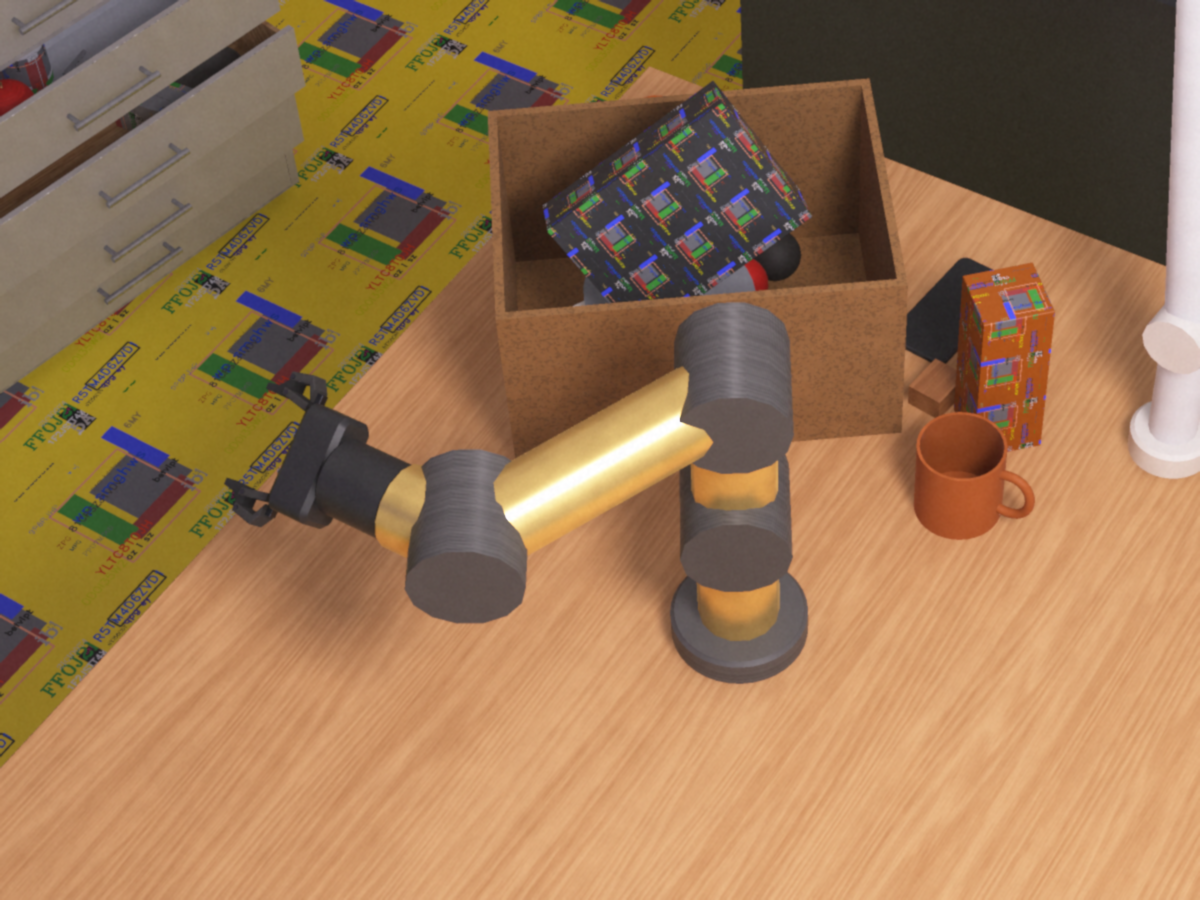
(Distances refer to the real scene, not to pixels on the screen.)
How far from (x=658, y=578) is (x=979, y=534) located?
32.3 centimetres

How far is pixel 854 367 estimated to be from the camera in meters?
2.49

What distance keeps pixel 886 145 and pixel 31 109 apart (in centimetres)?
124.1

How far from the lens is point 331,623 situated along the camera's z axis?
8.075 ft

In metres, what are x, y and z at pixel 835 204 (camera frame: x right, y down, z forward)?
(0.258, -0.268, 2.722)

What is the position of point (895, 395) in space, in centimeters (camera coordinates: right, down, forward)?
(30.0, -5.5, 252.7)

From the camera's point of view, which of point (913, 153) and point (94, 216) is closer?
point (913, 153)

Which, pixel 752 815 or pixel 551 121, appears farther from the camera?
pixel 551 121

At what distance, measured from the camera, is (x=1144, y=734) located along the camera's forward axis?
2317 millimetres

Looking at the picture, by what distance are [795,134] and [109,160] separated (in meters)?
1.40

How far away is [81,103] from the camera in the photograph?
11.861ft

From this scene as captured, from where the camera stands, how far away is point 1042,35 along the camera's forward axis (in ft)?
9.45

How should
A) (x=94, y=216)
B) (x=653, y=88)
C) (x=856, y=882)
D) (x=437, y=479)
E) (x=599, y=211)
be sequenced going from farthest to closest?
1. (x=94, y=216)
2. (x=653, y=88)
3. (x=599, y=211)
4. (x=856, y=882)
5. (x=437, y=479)

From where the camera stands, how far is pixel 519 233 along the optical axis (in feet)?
8.95

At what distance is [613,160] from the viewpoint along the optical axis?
245.4cm

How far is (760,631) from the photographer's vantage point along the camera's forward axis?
237.0 centimetres

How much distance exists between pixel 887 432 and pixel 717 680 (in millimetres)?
356
